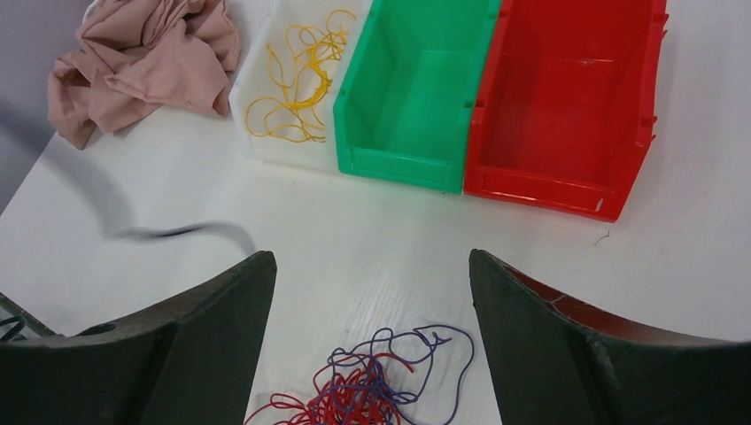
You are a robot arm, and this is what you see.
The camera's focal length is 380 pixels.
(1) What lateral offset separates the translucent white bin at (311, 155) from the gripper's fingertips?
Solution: left: 6.0 centimetres
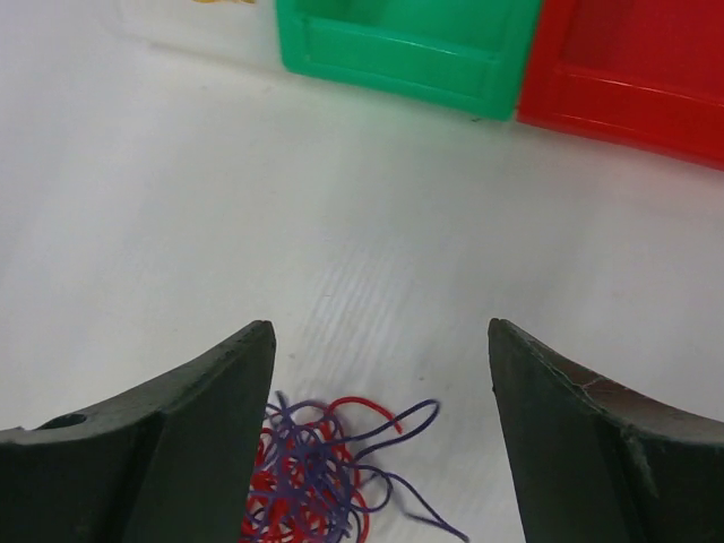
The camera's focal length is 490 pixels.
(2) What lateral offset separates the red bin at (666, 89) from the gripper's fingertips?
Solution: right: 11.4 centimetres
